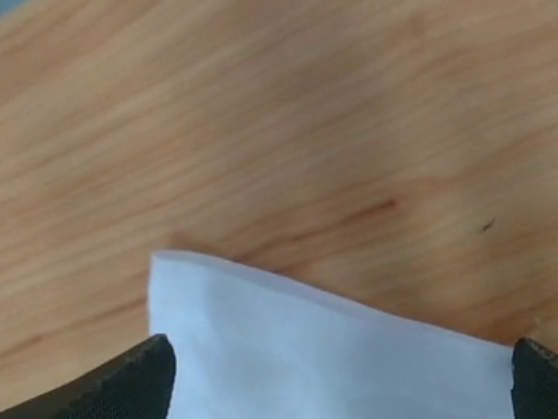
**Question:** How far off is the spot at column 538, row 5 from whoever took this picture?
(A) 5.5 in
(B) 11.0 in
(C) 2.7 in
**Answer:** A

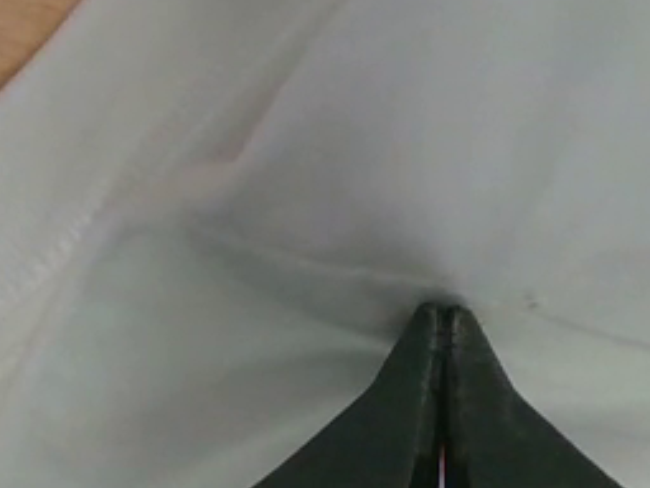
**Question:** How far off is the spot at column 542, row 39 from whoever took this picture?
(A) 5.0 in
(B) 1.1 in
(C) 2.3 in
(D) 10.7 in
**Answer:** A

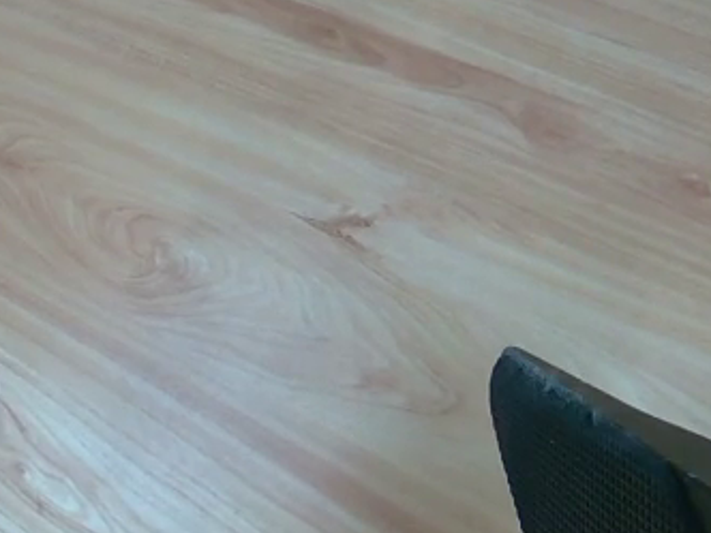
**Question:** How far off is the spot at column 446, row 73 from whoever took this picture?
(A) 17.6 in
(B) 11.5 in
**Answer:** B

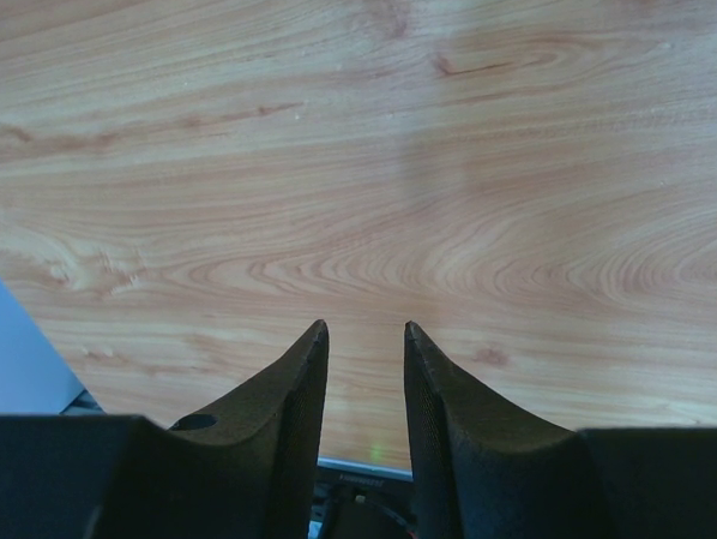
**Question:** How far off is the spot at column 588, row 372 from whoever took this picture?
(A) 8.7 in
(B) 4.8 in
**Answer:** A

